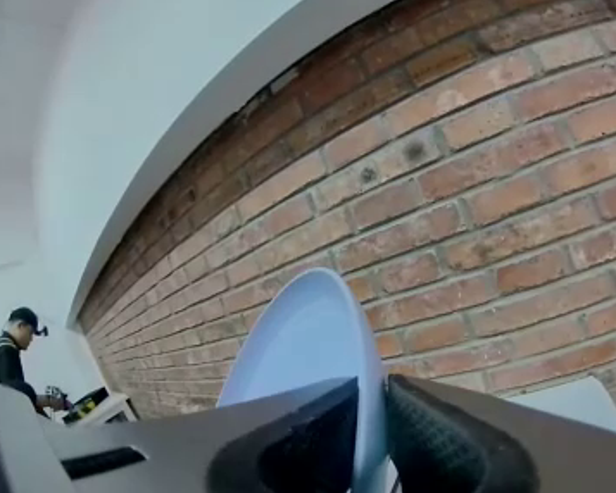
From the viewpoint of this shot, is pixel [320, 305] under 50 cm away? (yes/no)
Yes
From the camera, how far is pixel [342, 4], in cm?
29.1 cm
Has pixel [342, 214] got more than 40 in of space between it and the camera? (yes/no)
No
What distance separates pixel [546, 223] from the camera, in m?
0.269 m
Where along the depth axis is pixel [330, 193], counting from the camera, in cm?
45.8 cm
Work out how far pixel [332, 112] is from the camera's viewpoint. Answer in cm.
42.7 cm
